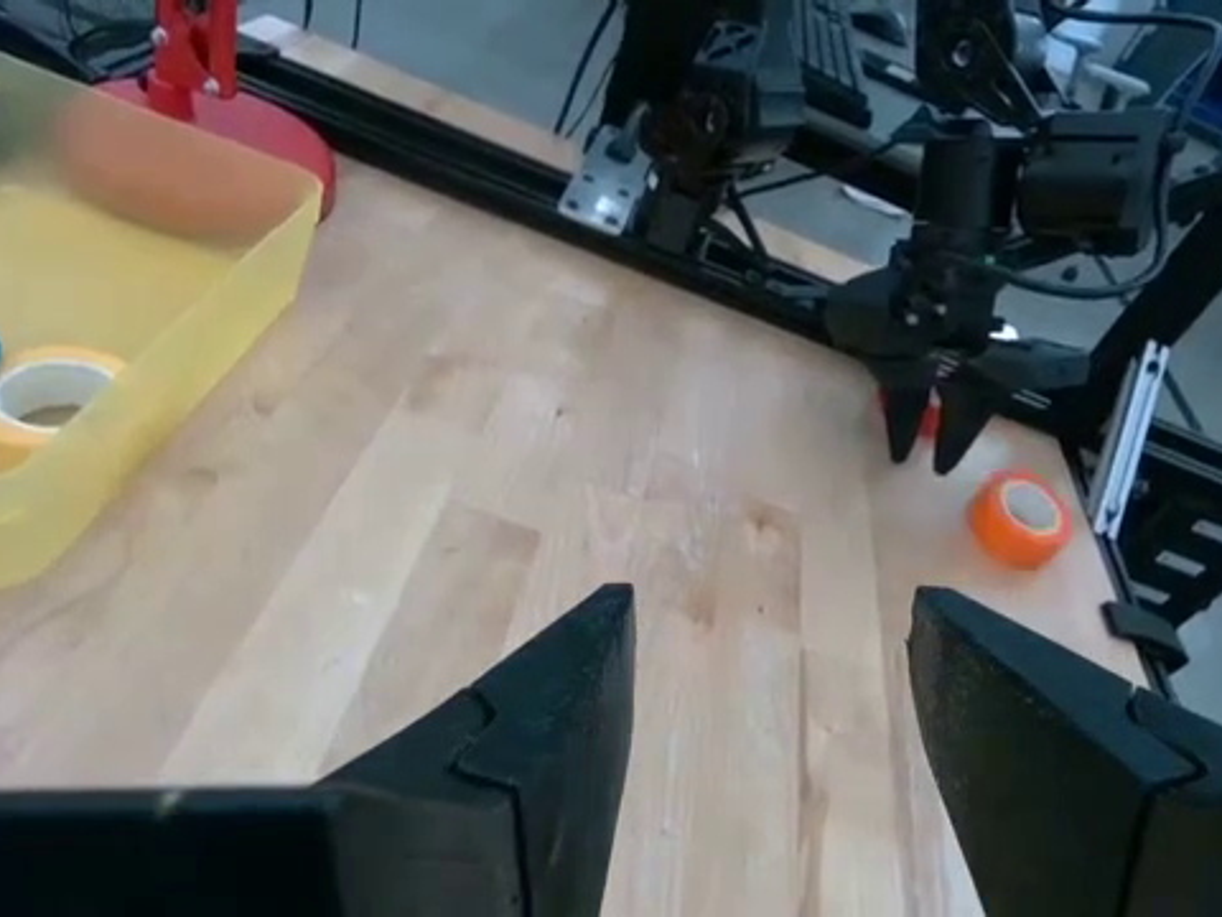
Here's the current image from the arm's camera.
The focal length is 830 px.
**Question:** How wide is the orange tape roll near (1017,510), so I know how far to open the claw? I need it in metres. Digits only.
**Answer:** 0.060

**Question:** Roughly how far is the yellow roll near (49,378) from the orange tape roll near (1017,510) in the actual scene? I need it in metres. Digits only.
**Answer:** 0.523

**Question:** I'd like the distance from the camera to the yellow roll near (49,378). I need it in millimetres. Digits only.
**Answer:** 334

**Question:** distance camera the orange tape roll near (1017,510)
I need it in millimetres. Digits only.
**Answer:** 539

